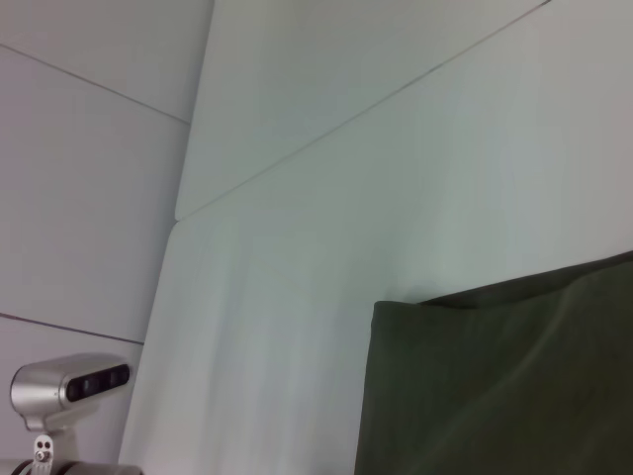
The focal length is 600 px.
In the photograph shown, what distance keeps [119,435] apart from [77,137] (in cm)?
47.6

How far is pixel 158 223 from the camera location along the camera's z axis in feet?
3.36

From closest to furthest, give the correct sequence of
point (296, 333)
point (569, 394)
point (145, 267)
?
1. point (569, 394)
2. point (296, 333)
3. point (145, 267)

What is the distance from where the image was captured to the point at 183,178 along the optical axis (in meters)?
1.01

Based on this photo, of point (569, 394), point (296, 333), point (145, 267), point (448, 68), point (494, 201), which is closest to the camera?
point (569, 394)

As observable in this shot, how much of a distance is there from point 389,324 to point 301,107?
1.097ft

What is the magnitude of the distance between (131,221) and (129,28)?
34.6cm

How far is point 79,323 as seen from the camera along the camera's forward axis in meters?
0.93

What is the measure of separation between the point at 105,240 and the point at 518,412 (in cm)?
78.4

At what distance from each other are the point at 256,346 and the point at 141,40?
693 mm

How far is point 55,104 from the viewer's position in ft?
3.17

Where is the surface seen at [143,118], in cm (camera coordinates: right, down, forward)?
(-31.0, -21.0, 104.5)

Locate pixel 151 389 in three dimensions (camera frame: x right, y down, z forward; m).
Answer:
(-0.243, 0.214, 0.860)

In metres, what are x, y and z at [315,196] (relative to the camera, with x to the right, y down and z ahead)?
(-0.008, -0.044, 0.608)

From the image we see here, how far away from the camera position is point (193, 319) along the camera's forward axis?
799mm

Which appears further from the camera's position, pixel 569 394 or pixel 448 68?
pixel 448 68

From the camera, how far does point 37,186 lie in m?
0.93

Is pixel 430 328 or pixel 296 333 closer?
pixel 430 328

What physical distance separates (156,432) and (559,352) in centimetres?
61.7

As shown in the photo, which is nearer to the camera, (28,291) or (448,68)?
(448,68)

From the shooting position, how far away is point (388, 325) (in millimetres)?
455

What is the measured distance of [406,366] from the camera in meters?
0.43

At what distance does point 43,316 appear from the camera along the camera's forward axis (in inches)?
35.36
